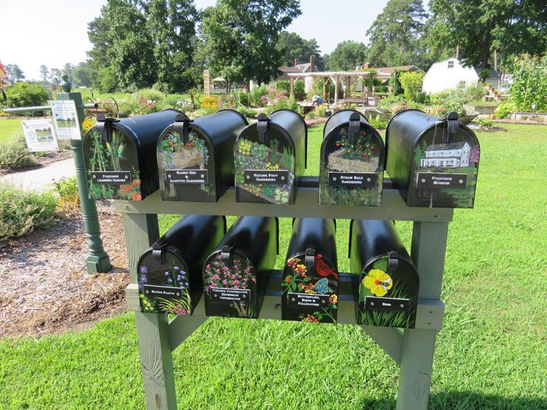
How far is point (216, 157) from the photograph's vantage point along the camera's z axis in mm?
1360

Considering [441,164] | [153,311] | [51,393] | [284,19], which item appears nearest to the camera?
[441,164]

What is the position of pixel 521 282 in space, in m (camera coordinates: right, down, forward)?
(2.16, 0.68, 3.40)

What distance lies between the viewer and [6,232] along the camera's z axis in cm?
404

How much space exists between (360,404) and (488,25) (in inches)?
1524

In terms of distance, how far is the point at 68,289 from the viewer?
11.1 feet

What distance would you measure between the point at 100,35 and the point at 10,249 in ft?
204

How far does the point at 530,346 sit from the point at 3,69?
18.7 ft

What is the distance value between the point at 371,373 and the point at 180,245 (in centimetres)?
161

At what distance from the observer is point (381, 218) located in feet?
4.45

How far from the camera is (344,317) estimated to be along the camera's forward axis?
1.48 m

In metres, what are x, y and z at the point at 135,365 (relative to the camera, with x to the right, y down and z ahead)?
(-0.88, 1.04, 2.51)

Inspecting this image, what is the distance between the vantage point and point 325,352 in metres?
2.61

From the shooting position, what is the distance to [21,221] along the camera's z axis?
419cm

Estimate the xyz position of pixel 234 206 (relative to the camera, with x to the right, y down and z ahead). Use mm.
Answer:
(-137, 5, 1385)

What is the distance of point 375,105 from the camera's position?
22594 millimetres

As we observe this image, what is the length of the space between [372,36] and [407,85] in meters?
54.6

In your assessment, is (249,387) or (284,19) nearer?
(249,387)

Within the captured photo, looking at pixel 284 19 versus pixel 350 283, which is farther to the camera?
pixel 284 19

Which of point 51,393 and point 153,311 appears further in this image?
point 51,393

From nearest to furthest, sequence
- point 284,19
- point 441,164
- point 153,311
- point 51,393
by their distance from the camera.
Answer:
point 441,164 < point 153,311 < point 51,393 < point 284,19

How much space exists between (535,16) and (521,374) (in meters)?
36.9

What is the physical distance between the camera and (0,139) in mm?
10797
